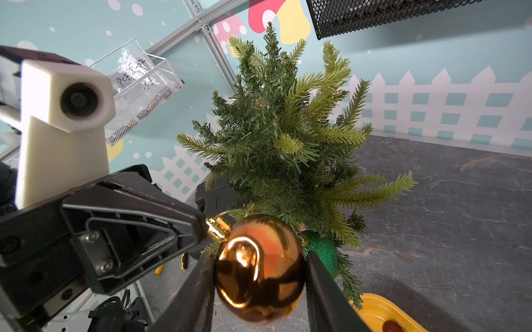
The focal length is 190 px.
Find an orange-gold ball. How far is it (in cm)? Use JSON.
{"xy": [259, 265], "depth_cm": 7.4}
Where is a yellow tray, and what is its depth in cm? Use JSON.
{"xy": [377, 311], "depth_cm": 30.7}
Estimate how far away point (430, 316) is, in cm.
29.2
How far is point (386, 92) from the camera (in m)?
0.488
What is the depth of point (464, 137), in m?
0.447
